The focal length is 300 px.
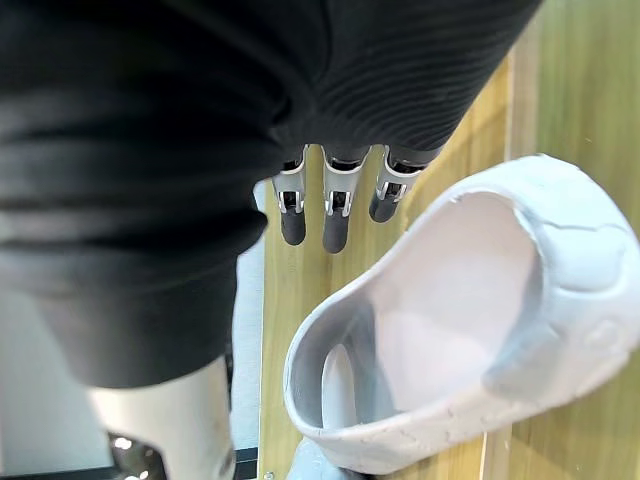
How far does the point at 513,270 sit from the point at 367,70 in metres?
0.099

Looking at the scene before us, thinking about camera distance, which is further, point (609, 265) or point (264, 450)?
point (264, 450)

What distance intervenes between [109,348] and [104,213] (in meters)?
0.024

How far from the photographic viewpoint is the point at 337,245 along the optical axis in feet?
0.584

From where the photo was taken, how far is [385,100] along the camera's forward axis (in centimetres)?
6.1

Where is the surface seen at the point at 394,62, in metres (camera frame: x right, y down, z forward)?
(0.014, -0.032, 0.050)

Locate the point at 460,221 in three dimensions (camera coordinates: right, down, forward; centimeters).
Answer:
(5.9, -1.2, 12.1)

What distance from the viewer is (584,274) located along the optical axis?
0.084 m

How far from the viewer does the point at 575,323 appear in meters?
0.087

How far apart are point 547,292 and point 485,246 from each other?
1.38 inches

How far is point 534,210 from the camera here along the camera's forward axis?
91 mm

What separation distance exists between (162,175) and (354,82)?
1.44 inches

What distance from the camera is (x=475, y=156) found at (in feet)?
0.452

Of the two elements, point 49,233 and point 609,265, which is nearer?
point 49,233

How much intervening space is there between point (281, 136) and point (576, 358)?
0.109m

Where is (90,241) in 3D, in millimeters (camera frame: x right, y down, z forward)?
(-32, -2, 44)

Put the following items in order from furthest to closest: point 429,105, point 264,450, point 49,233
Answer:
point 264,450 > point 429,105 > point 49,233

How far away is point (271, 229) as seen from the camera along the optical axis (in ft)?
1.066

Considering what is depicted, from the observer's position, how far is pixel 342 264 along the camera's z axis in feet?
1.008

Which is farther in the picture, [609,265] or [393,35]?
[609,265]

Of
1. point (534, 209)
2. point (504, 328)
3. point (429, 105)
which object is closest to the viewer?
point (429, 105)

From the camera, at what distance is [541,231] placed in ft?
0.291
